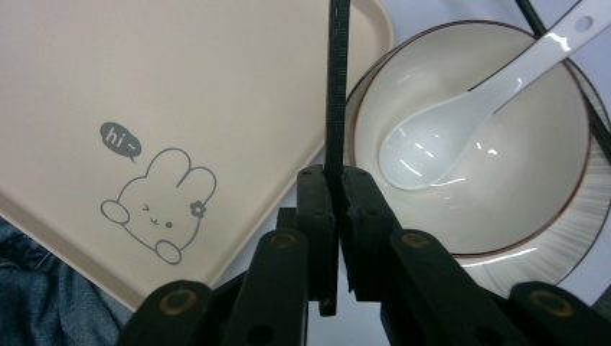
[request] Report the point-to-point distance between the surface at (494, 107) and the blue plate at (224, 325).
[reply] Not in frame
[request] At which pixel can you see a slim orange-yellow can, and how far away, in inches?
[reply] Not in view
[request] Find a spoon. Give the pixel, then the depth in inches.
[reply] (461, 108), 6.8 in
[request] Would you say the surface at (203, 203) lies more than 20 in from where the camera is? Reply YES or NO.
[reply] NO
